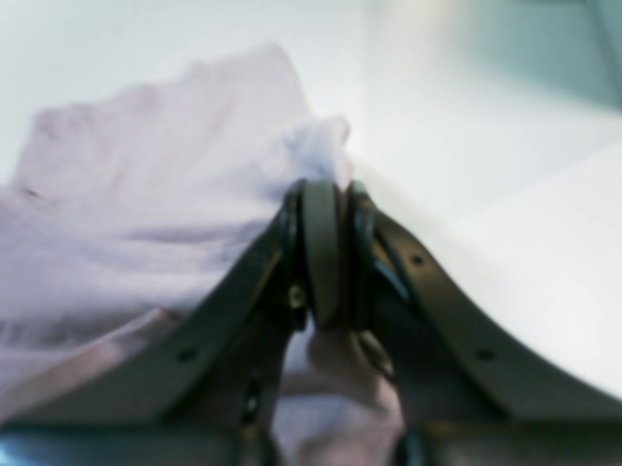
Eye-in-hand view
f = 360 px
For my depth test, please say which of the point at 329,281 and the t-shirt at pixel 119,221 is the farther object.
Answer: t-shirt at pixel 119,221
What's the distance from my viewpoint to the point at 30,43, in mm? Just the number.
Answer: 274
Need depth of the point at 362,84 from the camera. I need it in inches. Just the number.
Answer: 8.9
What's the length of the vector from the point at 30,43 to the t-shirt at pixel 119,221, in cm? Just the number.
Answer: 19.6
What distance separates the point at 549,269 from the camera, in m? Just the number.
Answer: 0.161
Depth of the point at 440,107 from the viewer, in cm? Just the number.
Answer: 21.0
